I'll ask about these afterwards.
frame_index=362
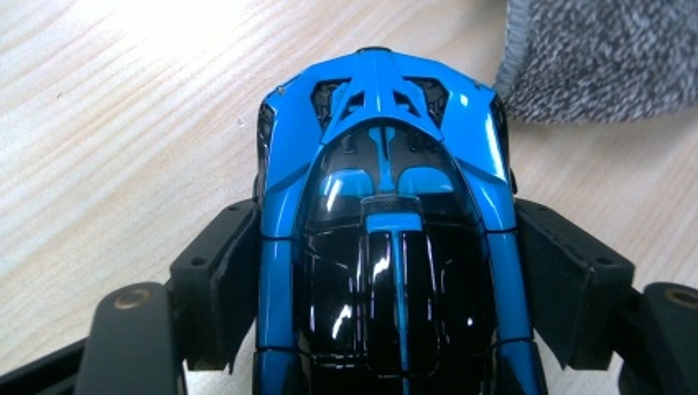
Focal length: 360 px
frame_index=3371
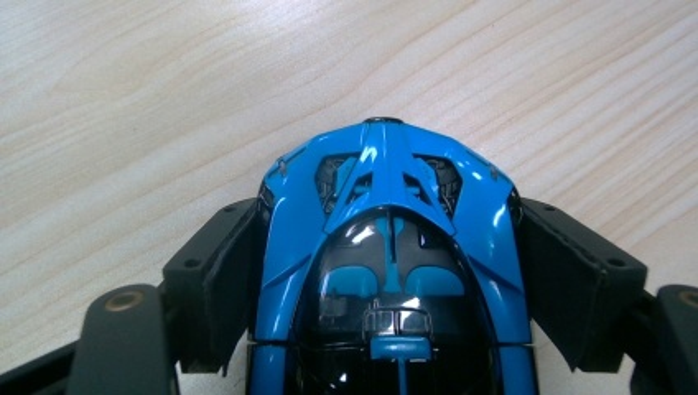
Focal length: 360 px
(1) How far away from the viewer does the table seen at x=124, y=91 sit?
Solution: 126 millimeters
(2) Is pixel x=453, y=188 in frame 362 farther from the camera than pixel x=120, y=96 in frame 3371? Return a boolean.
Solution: False
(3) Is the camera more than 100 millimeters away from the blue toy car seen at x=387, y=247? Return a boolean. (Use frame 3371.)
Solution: False
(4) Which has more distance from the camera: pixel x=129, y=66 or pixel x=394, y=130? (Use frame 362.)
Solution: Pixel x=129, y=66
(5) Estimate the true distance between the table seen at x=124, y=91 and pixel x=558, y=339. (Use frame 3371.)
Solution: 150 millimeters
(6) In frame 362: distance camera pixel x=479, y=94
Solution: 88 millimeters
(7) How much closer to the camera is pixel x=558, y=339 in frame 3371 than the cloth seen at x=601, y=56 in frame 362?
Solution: 23 millimeters
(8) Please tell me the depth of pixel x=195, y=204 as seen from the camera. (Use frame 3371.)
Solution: 113 millimeters
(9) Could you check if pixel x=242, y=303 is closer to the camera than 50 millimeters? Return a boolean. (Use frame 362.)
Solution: False
